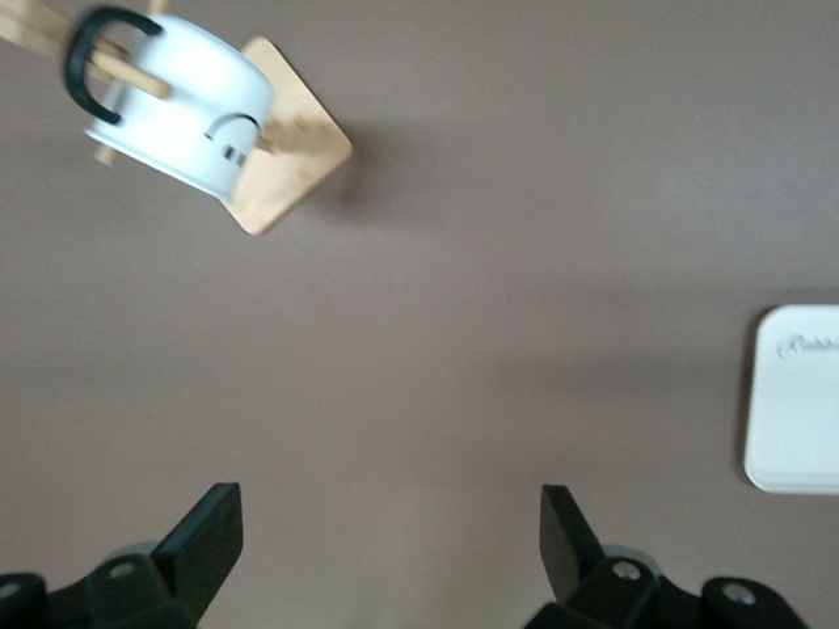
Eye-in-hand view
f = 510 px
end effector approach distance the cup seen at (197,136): 160 mm
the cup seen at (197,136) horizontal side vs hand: left
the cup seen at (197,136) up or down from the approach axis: up
